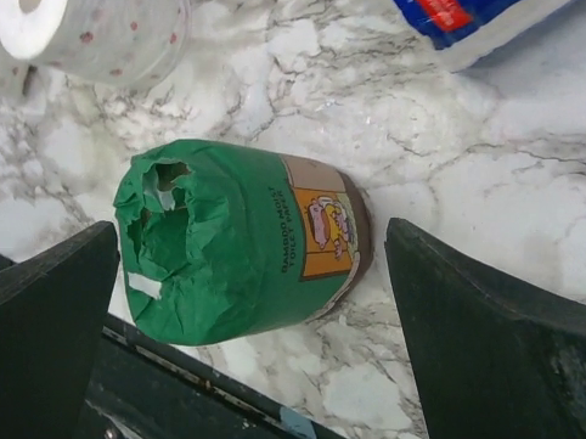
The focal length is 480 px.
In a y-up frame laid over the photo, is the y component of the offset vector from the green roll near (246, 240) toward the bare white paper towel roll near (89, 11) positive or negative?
Positive.
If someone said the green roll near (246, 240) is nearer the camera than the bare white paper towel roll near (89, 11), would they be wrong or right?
Right.
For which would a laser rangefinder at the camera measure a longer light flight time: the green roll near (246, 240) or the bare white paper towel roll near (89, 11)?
The bare white paper towel roll.
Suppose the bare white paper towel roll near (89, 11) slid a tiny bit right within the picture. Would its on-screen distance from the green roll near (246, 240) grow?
No.
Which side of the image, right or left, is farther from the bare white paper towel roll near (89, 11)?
Right.
